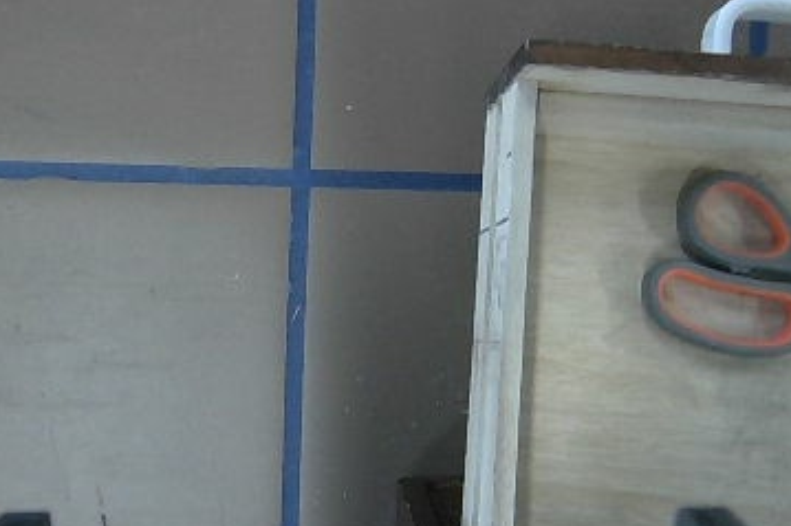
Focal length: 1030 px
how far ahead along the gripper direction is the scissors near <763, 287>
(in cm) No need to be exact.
28
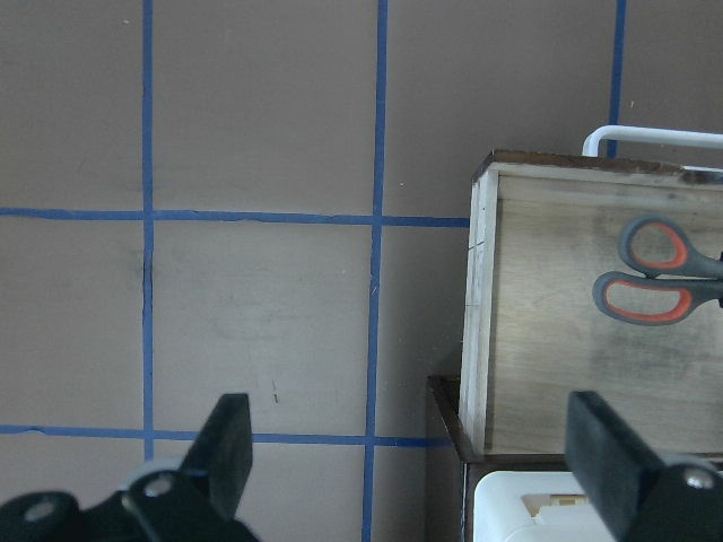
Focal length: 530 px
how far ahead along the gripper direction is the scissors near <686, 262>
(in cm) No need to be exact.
29
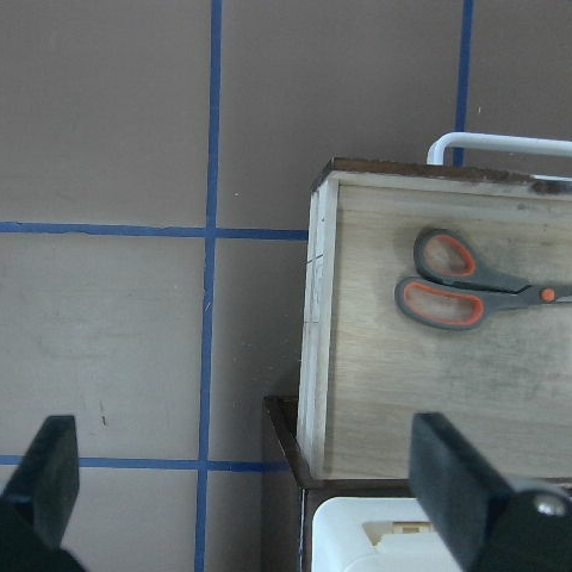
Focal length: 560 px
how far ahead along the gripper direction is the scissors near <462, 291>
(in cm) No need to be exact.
28
